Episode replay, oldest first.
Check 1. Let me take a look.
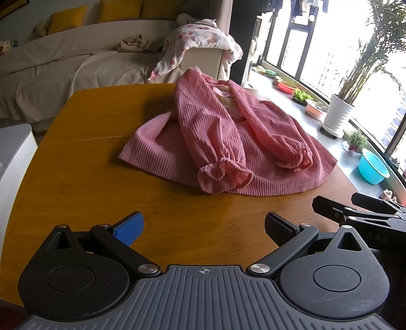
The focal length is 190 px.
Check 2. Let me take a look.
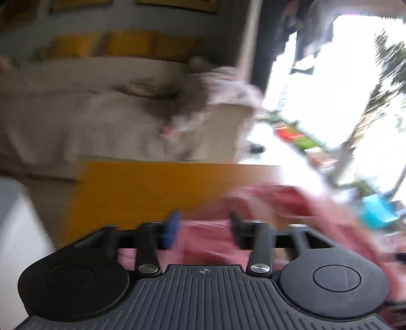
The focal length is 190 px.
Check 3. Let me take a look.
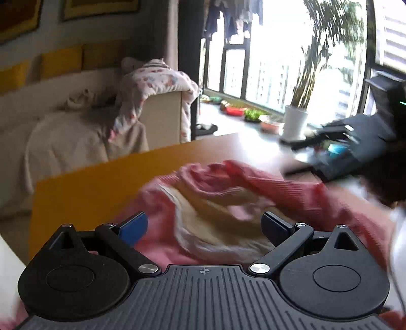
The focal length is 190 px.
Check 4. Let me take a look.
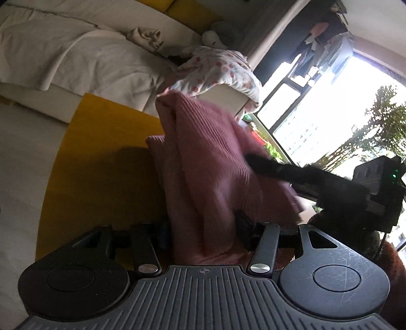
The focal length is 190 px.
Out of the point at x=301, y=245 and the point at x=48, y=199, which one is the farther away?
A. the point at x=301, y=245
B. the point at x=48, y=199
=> B
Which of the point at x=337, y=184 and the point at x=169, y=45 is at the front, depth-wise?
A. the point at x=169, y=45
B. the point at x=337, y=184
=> B
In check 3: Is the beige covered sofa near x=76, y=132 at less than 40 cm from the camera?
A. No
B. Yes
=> A
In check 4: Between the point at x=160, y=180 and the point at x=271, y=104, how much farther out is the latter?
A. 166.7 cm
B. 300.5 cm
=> B
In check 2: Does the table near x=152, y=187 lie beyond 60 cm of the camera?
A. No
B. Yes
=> A
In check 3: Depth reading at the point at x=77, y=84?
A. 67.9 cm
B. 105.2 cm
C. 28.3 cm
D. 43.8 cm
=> B
